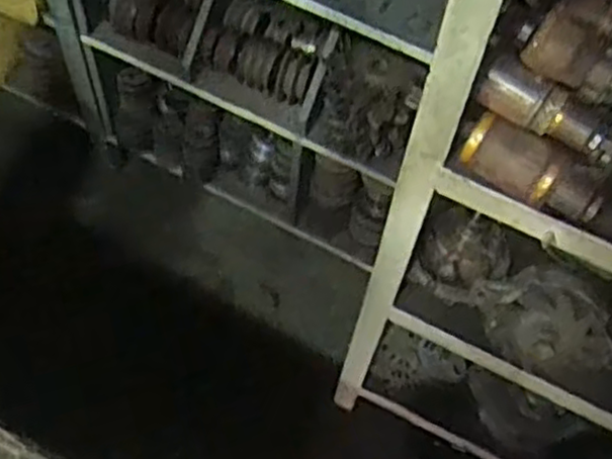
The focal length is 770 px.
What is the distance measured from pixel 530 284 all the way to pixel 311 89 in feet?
1.493

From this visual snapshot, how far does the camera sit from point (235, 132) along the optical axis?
142.5cm

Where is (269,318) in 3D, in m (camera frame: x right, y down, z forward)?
(-0.076, 0.188, 1.618)

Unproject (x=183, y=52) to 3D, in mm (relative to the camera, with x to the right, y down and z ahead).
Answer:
(-197, -285, 1238)

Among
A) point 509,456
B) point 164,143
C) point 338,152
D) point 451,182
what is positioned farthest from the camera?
point 164,143

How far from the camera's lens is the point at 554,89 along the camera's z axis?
0.685 m

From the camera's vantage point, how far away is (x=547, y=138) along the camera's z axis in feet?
2.335

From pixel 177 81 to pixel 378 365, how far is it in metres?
0.579

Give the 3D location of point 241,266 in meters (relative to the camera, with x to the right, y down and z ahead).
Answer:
(-0.137, 0.078, 1.635)

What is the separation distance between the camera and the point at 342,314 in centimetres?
152.6

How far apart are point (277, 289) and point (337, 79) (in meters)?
0.621

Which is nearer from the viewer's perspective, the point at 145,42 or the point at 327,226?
the point at 145,42

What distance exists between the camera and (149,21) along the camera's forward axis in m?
1.243

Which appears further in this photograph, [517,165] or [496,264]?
[496,264]

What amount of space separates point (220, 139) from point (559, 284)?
0.739m

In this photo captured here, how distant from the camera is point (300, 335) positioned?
1.588 meters

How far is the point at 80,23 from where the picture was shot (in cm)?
127.4

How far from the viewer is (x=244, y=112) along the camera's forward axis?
1257 millimetres

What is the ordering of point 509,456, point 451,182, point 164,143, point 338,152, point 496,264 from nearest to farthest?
point 451,182, point 496,264, point 338,152, point 509,456, point 164,143

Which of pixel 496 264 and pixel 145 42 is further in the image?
pixel 145 42

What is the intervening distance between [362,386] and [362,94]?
1.807 feet

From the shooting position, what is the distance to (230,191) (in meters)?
1.504

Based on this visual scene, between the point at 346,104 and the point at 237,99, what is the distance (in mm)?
241
